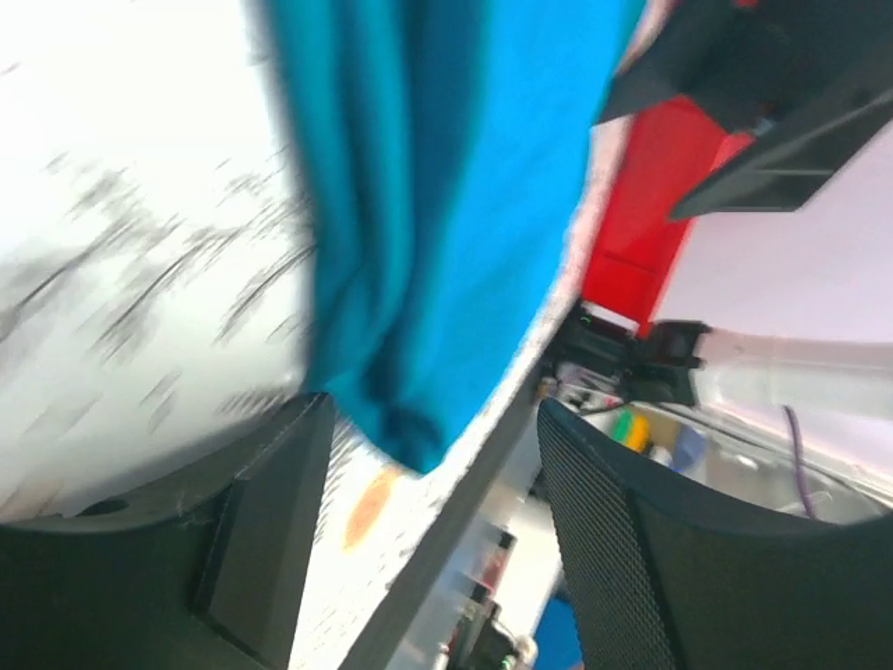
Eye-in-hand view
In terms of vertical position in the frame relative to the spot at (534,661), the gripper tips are further up.
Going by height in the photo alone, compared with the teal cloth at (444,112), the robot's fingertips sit lower.
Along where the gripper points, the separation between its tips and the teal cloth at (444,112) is 1.7 centimetres.
